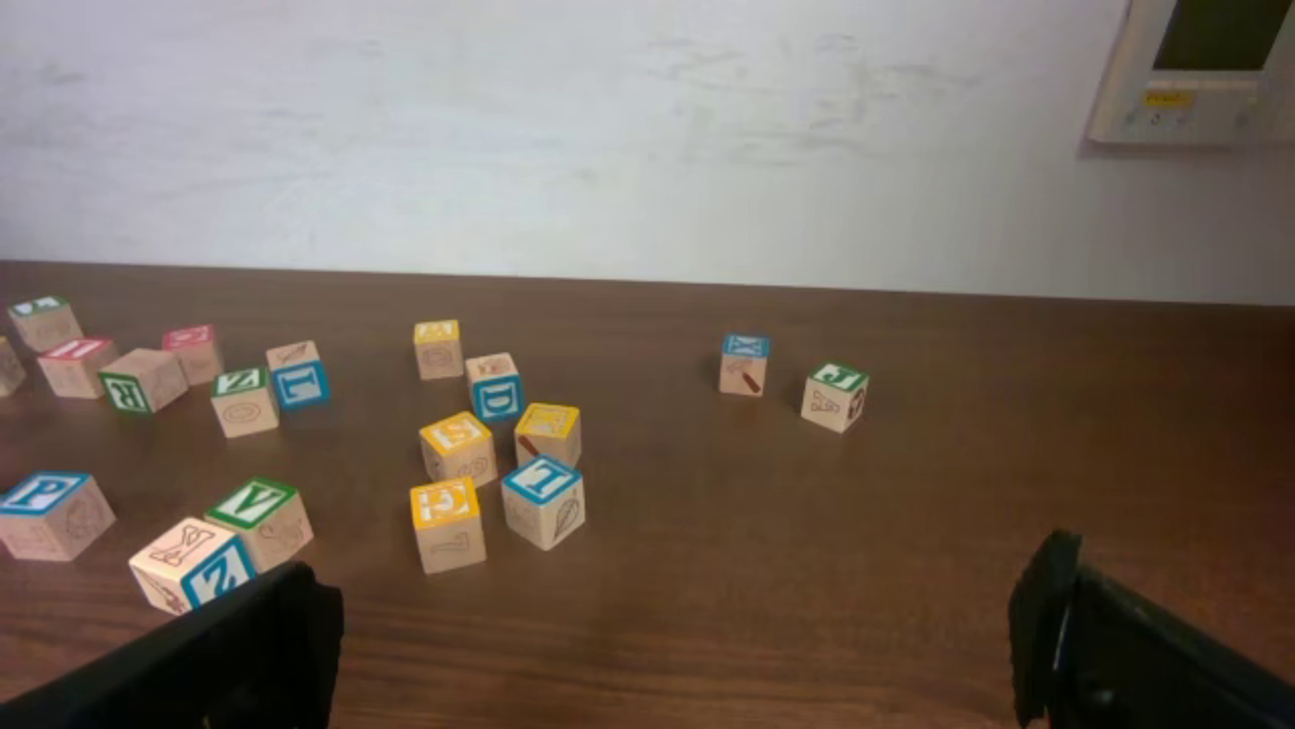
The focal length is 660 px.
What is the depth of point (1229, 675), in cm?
6.1
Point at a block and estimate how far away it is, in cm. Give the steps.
Position in the image: (55, 515)
Edge pixels: (57, 472), (57, 559)
Span in pixels = 559 - 472 = 87 px
Real span: about 4.2 cm
Distance from the camera = focal length * real span / span in pixels = 660 * 4.2 / 87 = 31.9 cm
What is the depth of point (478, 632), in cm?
28.6
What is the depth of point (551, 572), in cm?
31.7
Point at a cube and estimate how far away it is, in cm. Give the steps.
Position in the image: (448, 513)
Edge pixels: (439, 482), (456, 567)
Span in pixels = sqrt((456 - 439)^2 + (567 - 482)^2) = 87 px
Real span: about 4.2 cm
Distance from the camera = focal length * real span / span in pixels = 660 * 4.2 / 87 = 31.9 cm
